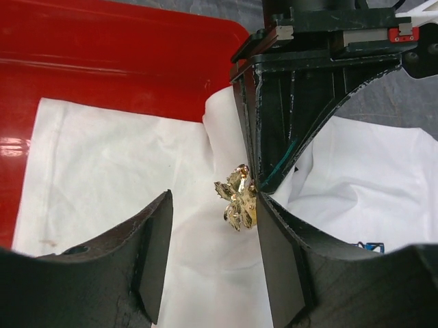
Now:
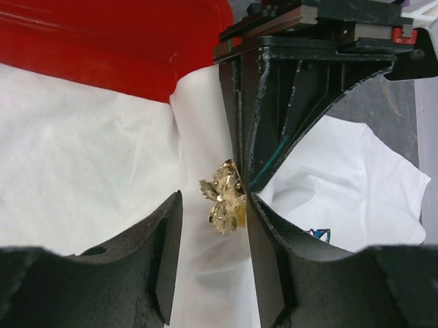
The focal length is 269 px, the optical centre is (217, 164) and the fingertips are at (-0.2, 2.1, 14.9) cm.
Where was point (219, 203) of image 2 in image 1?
[232, 202]
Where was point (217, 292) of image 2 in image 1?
[240, 288]
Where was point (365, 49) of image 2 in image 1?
[360, 52]
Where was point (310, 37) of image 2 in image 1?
[301, 50]
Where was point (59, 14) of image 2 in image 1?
[114, 61]
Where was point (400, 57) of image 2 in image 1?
[419, 53]
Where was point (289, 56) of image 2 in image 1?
[280, 68]
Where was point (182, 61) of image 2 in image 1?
[213, 86]
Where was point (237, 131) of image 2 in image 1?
[247, 138]
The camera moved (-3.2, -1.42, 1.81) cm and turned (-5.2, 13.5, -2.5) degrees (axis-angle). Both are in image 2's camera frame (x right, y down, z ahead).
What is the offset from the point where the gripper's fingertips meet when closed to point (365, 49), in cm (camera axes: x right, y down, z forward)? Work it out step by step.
Same point in image 1: (360, 52)
Lens distortion: small
With the camera's turn undone = (360, 52) rotated by (5.2, -13.5, 2.5) degrees = (295, 39)
Shift in x = 295 - 365 = -70 px
Pixels from centre = 295 - 217 = 78 px
Depth = (focal length * move right - pixels from centre * move ahead) / shift = (269 * (-3.2) - 78 * 1.81) / (-70) = (-860.8 - 141.18) / (-70) = -1001.98 / (-70) = 14.3 cm
Right of the camera ~ 8.0 cm
Down from the camera ~ -6.2 cm
Offset = (right, down, depth) - fingertips = (8.0, -6.2, 14.3) - (-0.2, 2.1, 14.9) = (8.2, -8.3, -0.6) cm
Between the fingers? no
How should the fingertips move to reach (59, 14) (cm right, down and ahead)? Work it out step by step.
Same point in image 1: (114, 61)
Lens distortion: small
With the camera's turn undone = (114, 61) rotated by (5.2, -13.5, 2.5) degrees = (32, 9)
Shift in x = 32 - 59 = -27 px
Pixels from centre = 32 - 217 = -185 px
Depth = (focal length * move right - pixels from centre * move ahead) / shift = (269 * (-3.2) - (-185) * 1.81) / (-27) = (-860.8 - (-334.85)) / (-27) = -525.95 / (-27) = 19.5 cm
Right of the camera ~ -11.7 cm
Down from the camera ~ -11.1 cm
Offset = (right, down, depth) - fingertips = (-11.7, -11.1, 19.5) - (-0.2, 2.1, 14.9) = (-11.5, -13.2, 4.6) cm
Between the fingers? no
